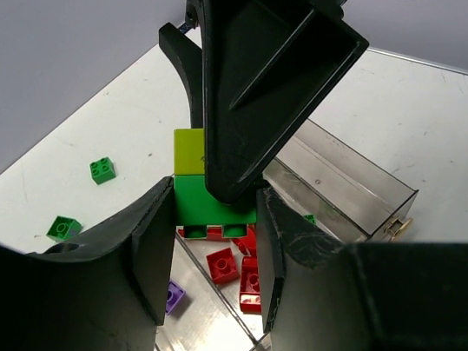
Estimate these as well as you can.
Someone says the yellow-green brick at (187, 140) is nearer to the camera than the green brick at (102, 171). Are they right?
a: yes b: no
a: yes
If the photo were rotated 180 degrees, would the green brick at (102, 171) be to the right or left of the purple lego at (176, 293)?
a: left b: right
b: right
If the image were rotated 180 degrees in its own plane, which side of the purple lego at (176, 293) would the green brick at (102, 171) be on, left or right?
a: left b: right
b: right
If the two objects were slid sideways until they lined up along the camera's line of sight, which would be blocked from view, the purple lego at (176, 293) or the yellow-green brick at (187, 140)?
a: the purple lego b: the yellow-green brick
a: the purple lego
